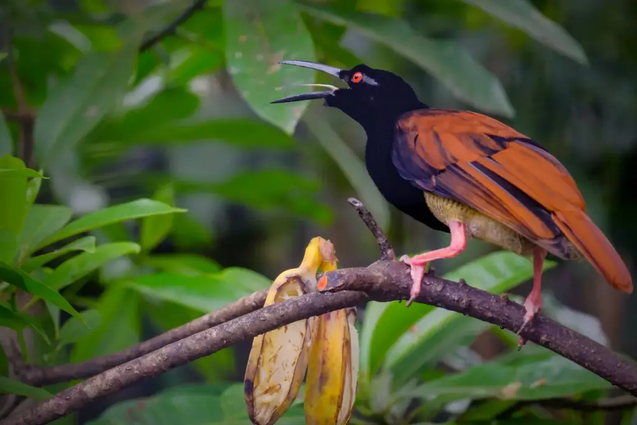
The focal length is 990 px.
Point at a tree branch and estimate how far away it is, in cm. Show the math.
Pixel: (142, 347)
Opposite edges: (24, 381), (265, 299)
Size in pixels = √((265 − 24)² + (381 − 299)²) = 255 px
Physical size ≈ 17.8 cm
Depth = focal length × physical size ÷ size in pixels = 990 × 17.8 ÷ 255 = 69.1 cm
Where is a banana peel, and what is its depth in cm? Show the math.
Pixel: (305, 353)
Opposite edges: (306, 422), (320, 238)
Size in pixels = √((320 − 306)² + (422 − 238)²) = 185 px
Physical size ≈ 11.7 cm
Depth = focal length × physical size ÷ size in pixels = 990 × 11.7 ÷ 185 = 62.6 cm
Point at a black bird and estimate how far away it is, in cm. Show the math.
Pixel: (468, 178)
Opposite edges: (285, 60), (631, 285)
Size in pixels = √((631 − 285)² + (285 − 60)²) = 413 px
Physical size ≈ 27.2 cm
Depth = focal length × physical size ÷ size in pixels = 990 × 27.2 ÷ 413 = 65.2 cm
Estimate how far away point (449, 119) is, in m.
0.667
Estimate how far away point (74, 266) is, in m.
0.707
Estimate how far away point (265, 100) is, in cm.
72.1
